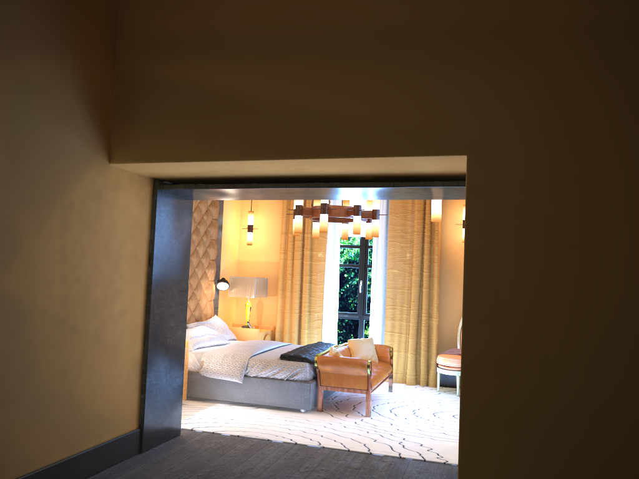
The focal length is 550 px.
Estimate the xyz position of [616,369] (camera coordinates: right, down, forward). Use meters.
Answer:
(1.59, 0.64, 2.97)

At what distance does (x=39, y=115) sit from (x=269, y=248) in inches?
218

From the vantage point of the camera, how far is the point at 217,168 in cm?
398

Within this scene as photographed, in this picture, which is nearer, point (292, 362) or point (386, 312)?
point (292, 362)

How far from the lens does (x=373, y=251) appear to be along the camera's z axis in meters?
8.17

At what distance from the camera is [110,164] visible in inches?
157

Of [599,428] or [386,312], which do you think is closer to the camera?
[599,428]

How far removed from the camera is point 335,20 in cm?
355

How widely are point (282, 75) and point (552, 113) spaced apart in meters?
1.68

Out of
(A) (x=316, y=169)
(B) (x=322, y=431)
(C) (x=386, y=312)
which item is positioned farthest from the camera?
(C) (x=386, y=312)

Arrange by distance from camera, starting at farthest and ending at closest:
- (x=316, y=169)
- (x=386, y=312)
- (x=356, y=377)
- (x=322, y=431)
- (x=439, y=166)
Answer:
(x=386, y=312), (x=356, y=377), (x=322, y=431), (x=316, y=169), (x=439, y=166)

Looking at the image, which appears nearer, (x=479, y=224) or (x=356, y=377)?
(x=479, y=224)

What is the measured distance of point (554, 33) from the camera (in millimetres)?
3164

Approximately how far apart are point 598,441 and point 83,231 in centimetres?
339

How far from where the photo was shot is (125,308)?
4.20 metres

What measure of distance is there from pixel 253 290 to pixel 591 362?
18.3 ft

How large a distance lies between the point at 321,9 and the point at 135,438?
3.44 meters

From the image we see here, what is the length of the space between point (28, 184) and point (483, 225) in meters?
2.69

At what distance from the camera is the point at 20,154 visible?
3215mm

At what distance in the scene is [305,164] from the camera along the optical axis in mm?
3703

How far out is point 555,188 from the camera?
3.11 m

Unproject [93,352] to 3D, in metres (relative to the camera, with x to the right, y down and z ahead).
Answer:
(-1.58, 0.70, 3.86)

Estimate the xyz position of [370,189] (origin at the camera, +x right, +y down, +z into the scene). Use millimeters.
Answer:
(377, -453, 4051)
